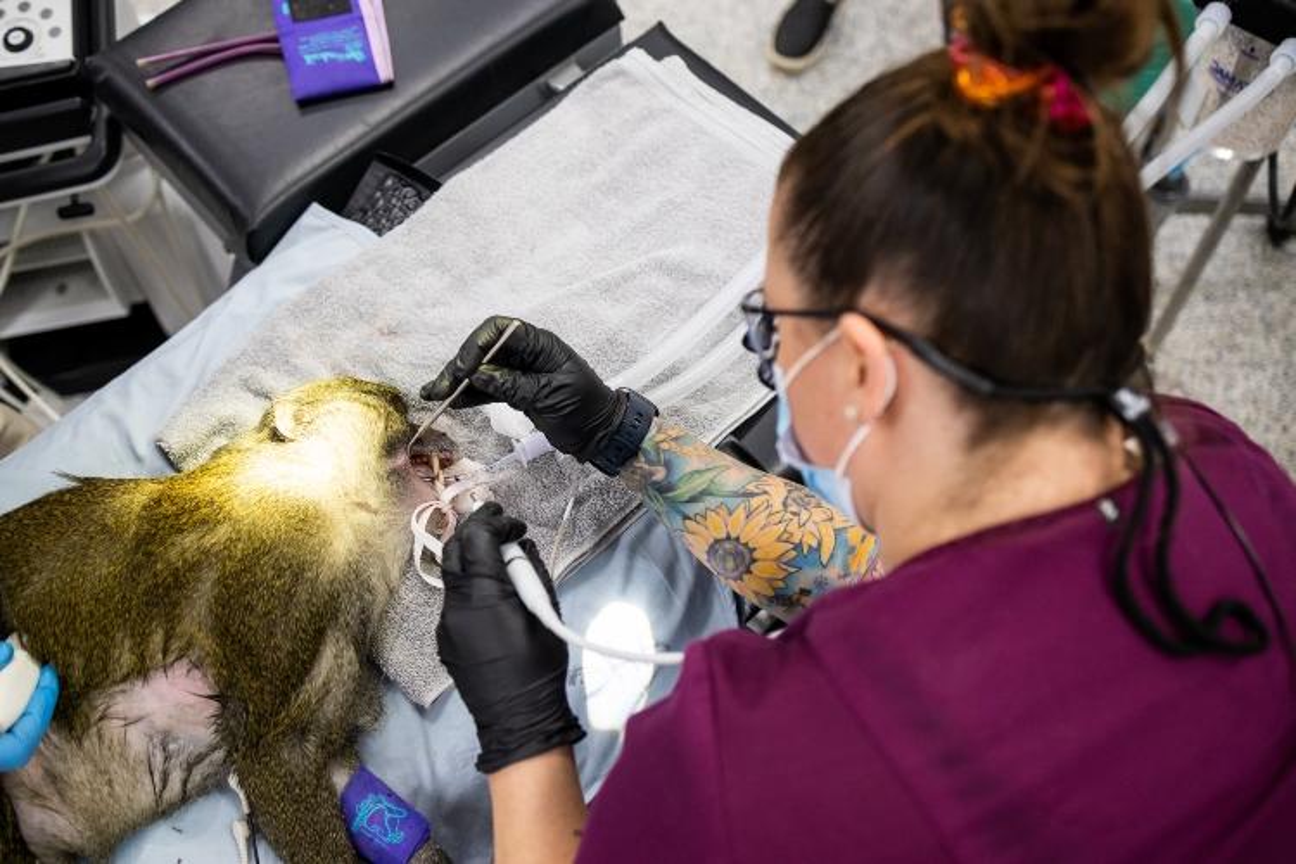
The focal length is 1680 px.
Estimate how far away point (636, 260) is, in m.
1.420
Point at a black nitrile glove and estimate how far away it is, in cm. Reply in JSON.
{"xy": [503, 645], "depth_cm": 111.8}
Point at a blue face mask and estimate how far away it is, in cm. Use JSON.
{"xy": [794, 450], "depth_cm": 102.0}
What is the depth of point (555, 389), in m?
1.232
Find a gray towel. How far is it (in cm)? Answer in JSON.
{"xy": [550, 265], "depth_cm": 143.3}
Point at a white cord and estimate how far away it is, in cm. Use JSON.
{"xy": [552, 617], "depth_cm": 110.1}
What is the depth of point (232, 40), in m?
1.528
